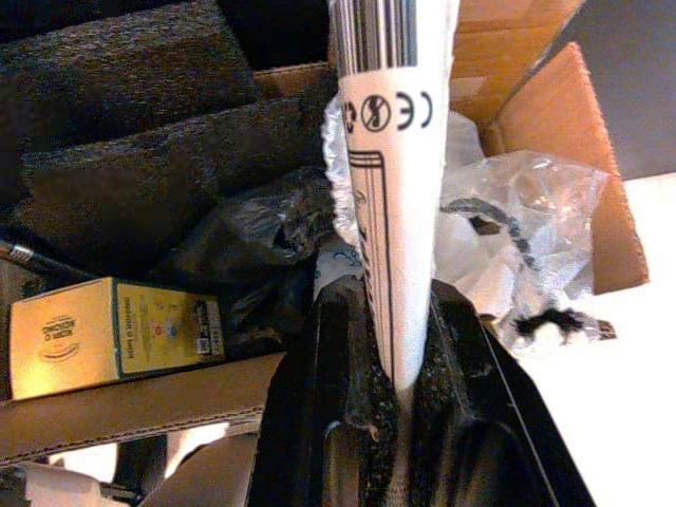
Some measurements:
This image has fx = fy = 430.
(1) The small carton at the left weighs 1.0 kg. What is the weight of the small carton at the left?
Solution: 1.0 kg
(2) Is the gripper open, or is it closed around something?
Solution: Closed around something
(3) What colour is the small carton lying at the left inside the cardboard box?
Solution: The small carton is yellow.
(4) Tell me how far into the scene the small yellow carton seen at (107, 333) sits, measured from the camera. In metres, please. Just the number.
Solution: 0.305
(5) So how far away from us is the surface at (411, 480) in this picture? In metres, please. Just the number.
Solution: 0.069
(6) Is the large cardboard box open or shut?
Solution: Open
